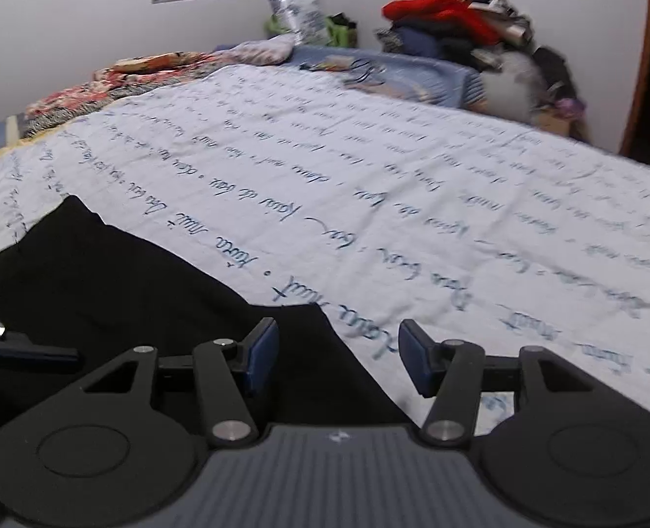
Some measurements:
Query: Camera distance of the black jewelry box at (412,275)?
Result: The camera can't see the black jewelry box from here.
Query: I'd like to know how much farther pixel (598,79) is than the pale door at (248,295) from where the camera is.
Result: No pale door in view, so I can't say.
